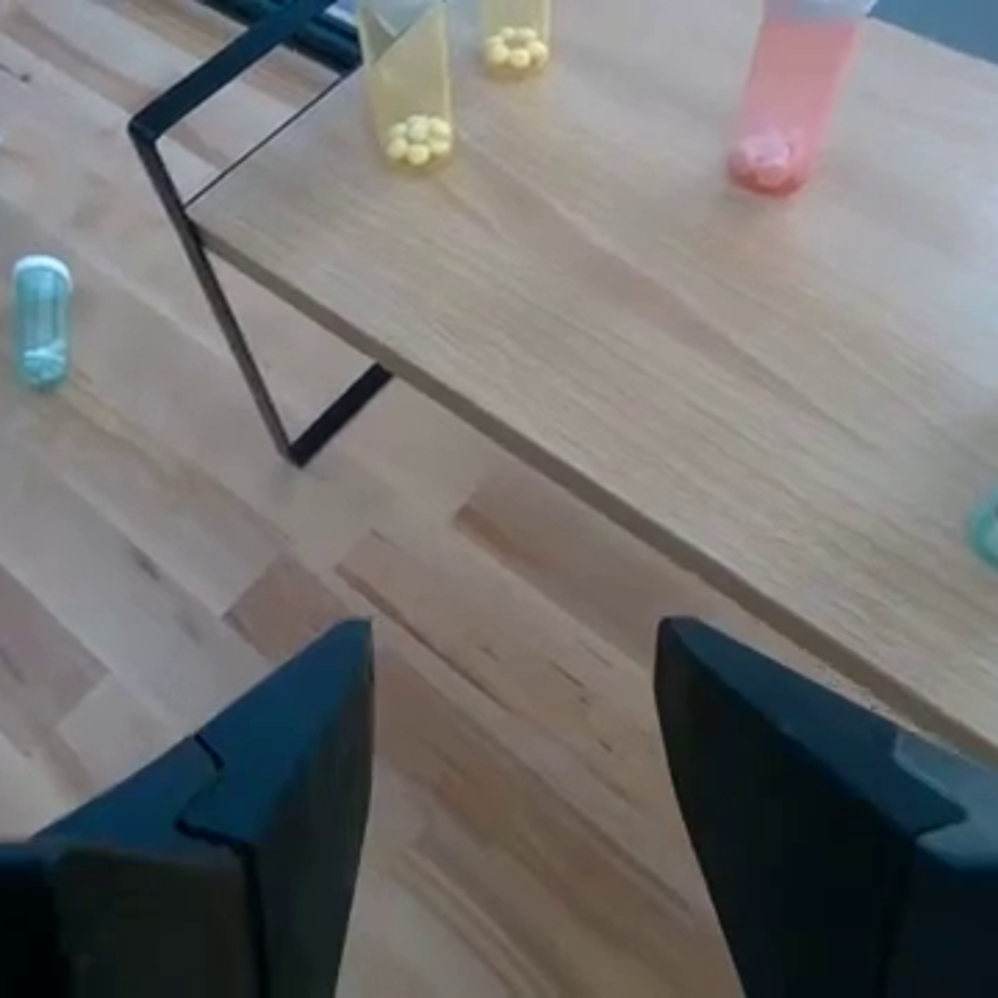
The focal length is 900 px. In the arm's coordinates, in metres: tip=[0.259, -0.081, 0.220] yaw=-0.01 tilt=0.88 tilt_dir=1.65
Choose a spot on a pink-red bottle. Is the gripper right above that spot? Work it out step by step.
Pink-red bottle: at (805, 42)
Spot straight below the gripper: (553, 883)
Offset right in the picture ≈ 0.073 m
Offset up in the picture ≈ 0.167 m
Picture right, in the arm's axes = (cos(yaw), sin(yaw)) = (cos(-0.01), sin(-0.01)) = (1.000, -0.010)
Picture up, in the arm's axes = (-sin(yaw), cos(yaw)) = (0.010, 1.000)
Move = offset right * picture right + offset up * picture up = 0.073 * (1.000, -0.010) + 0.167 * (0.010, 1.000) = (0.075, 0.166) m
Target = tip + move = (0.259, -0.081) + (0.075, 0.166) = (0.334, 0.085) m
Length of the move = sqrt(0.075^2 + 0.166^2) = 0.182 m
Lined up (within 0.02 m)? 0.182 >= 0.02, so no
